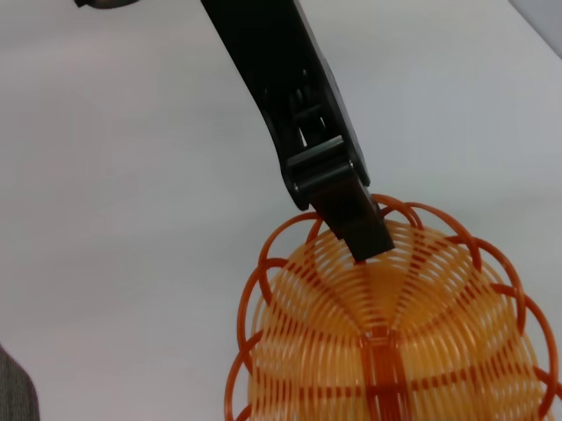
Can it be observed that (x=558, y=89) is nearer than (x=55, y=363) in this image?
No

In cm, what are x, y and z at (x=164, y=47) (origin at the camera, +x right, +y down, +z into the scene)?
(-8.7, -13.6, 47.0)

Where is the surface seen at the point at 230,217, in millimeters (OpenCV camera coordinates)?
(-26, 9, 394)

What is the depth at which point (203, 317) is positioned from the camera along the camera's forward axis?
36.5cm

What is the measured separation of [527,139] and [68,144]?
14.14 inches

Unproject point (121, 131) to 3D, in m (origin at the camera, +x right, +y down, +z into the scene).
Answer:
(-0.113, -0.058, 0.426)

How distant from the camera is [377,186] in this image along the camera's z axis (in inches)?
16.25

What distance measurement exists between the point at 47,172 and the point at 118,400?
0.573 feet

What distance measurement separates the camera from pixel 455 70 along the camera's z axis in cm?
46.5

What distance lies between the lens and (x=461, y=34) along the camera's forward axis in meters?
0.481

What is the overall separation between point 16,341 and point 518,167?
1.252 ft

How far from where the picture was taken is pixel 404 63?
46.6 centimetres

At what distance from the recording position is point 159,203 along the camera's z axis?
397mm

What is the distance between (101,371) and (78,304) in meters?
0.047

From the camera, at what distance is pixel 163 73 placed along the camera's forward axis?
0.456 meters

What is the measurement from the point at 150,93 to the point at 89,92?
0.050 metres

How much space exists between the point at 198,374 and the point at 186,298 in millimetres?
50

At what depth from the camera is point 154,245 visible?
38.3 cm

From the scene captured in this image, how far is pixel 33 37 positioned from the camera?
48.1 cm
